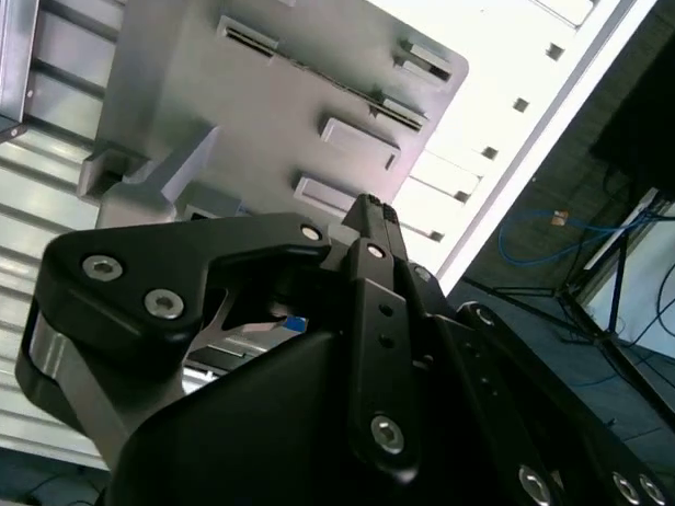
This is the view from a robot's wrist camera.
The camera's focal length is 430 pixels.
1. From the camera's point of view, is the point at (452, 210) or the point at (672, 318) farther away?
The point at (672, 318).
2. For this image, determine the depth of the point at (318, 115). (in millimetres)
Around 303 mm.
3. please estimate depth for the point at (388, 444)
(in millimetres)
Around 64 mm.
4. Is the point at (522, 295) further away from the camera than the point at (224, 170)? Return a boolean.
True
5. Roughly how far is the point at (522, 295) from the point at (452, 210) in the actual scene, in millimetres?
Around 1152 mm.
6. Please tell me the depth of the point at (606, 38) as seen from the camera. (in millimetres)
Around 293 mm.
